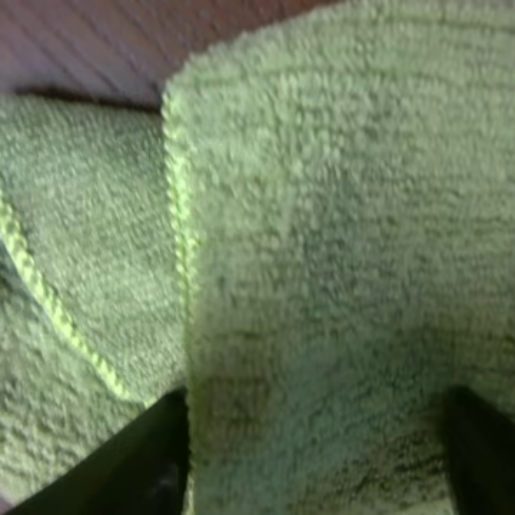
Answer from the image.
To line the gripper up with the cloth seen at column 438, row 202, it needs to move 0.9 inches right.
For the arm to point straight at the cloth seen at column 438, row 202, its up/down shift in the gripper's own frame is 1.8 inches up.
